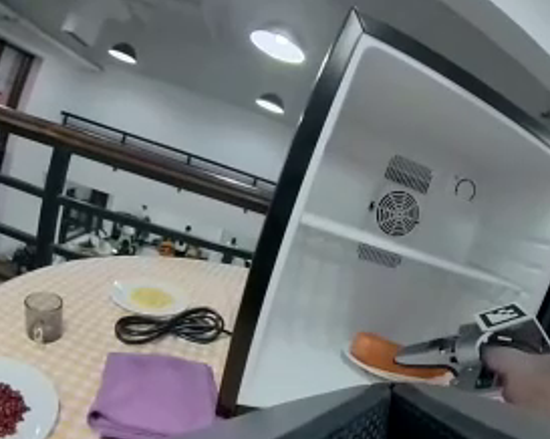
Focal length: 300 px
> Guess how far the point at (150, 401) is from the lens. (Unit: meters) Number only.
0.316
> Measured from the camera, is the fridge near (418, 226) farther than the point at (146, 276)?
no
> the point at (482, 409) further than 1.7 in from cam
yes
